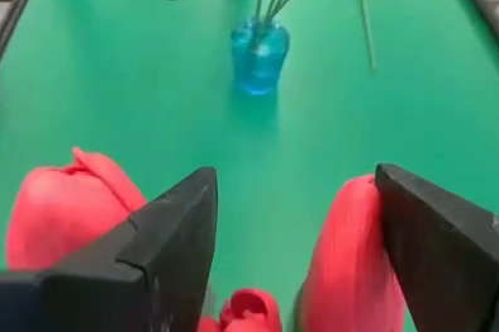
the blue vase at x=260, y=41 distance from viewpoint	0.479 metres.
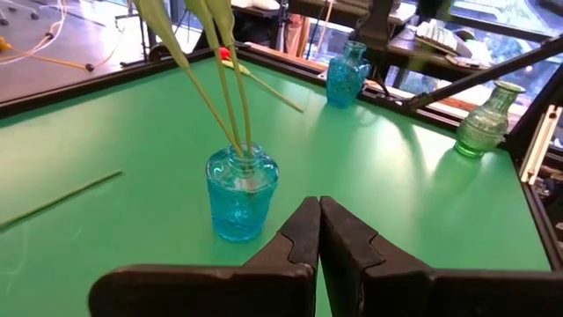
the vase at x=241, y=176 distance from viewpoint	0.259 metres.
